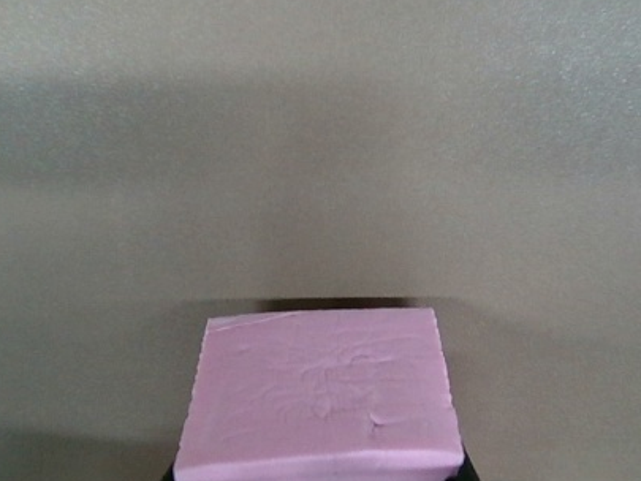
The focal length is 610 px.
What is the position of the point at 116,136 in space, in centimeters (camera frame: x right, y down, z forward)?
(-6.0, -3.1, 18.5)

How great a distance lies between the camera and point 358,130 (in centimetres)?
17.7

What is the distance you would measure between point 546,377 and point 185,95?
0.458 ft

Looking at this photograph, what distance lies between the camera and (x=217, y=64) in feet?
0.581

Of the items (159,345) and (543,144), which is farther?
(159,345)

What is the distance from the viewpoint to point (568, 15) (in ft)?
0.535

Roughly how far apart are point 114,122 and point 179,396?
0.289 feet

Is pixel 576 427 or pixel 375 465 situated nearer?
pixel 375 465

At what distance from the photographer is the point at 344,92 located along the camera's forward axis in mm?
175

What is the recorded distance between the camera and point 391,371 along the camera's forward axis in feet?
0.486

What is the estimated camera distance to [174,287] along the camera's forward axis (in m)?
0.194

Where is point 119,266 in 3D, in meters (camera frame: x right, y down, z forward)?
(-0.062, 0.008, 0.195)

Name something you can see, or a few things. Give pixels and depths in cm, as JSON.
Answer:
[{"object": "small matte pink cube", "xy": [318, 451], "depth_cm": 12.9}]

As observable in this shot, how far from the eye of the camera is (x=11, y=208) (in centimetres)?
19.4

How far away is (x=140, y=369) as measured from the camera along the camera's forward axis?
201 millimetres

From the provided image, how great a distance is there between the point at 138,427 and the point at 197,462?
84mm

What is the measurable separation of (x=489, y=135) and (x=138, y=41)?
4.12 inches
